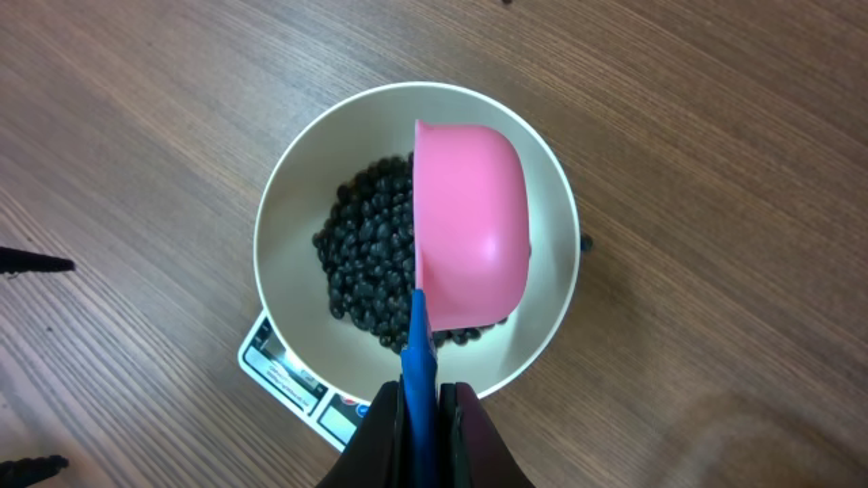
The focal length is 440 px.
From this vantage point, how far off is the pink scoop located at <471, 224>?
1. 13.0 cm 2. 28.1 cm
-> 1
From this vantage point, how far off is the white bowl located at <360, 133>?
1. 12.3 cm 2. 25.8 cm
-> 2
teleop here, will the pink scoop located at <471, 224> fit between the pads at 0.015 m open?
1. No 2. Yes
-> 1
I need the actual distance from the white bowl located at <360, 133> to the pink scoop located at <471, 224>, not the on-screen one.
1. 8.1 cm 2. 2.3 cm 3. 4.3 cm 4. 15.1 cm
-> 4
